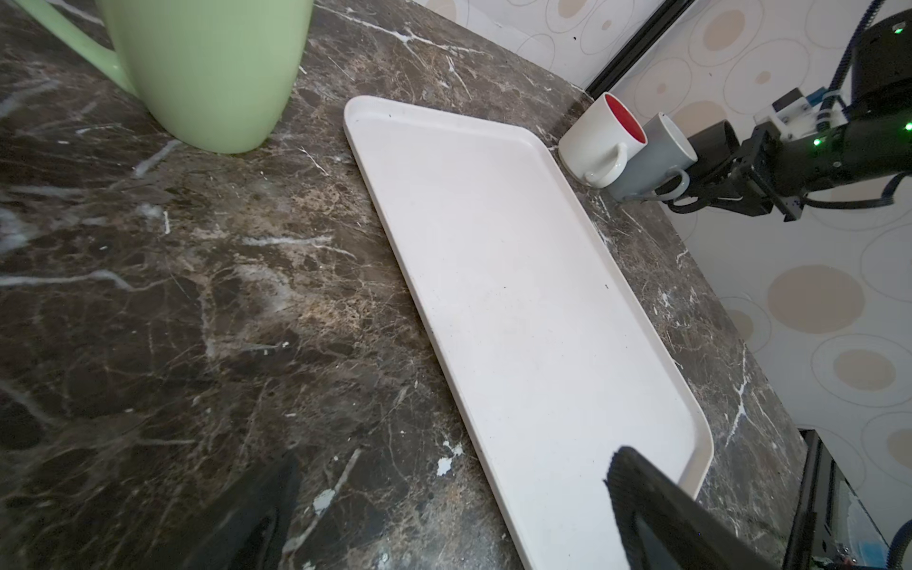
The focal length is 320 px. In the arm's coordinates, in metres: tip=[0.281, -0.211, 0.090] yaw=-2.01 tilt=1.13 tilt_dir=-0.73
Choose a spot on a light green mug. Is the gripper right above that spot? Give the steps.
Light green mug: pixel (207, 58)
Spot straight below the gripper: (359, 487)
Offset right in the picture ≈ -0.110 m
Offset up in the picture ≈ 0.142 m
Picture right, in the arm's axes = (cos(yaw), sin(yaw)) = (cos(-2.01), sin(-2.01)) = (-0.425, -0.905)
Picture up, in the arm's axes = (-sin(yaw), cos(yaw)) = (0.905, -0.425)
Move = offset right × picture right + offset up × picture up = -0.110 × (-0.425, -0.905) + 0.142 × (0.905, -0.425) = (0.175, 0.039) m
Target = tip + move = (0.281, -0.211) + (0.175, 0.039) = (0.456, -0.172) m
Distance to move = √(0.175² + 0.039²) = 0.179 m
Lined up (within 0.02 m)? 0.179 ≥ 0.02, so no
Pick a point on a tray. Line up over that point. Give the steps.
Tray: pixel (568, 384)
Spot straight below the gripper: (359, 487)
Offset right in the picture ≈ 0.158 m
Offset up in the picture ≈ 0.069 m
Picture right, in the arm's axes = (cos(yaw), sin(yaw)) = (cos(-2.01), sin(-2.01)) = (-0.425, -0.905)
Picture up, in the arm's axes = (-sin(yaw), cos(yaw)) = (0.905, -0.425)
Move = offset right × picture right + offset up × picture up = 0.158 × (-0.425, -0.905) + 0.069 × (0.905, -0.425) = (-0.005, -0.172) m
Target = tip + move = (0.281, -0.211) + (-0.005, -0.172) = (0.276, -0.383) m
Distance to move = √((-0.005)² + (-0.172)²) = 0.172 m
Lined up to begin with (within 0.02 m)? 0.172 ≥ 0.02, so no
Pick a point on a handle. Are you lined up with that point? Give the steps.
Handle: pixel (603, 176)
Spot straight below the gripper: (359, 487)
Offset right in the picture ≈ 0.252 m
Offset up in the picture ≈ 0.322 m
Picture right, in the arm's axes = (cos(yaw), sin(yaw)) = (cos(-2.01), sin(-2.01)) = (-0.425, -0.905)
Picture up, in the arm's axes = (-sin(yaw), cos(yaw)) = (0.905, -0.425)
Move = offset right × picture right + offset up × picture up = 0.252 × (-0.425, -0.905) + 0.322 × (0.905, -0.425) = (0.184, -0.365) m
Target = tip + move = (0.281, -0.211) + (0.184, -0.365) = (0.465, -0.576) m
Distance to move = √(0.184² + (-0.365)²) = 0.409 m
Lined up (within 0.02 m)? 0.409 ≥ 0.02, so no
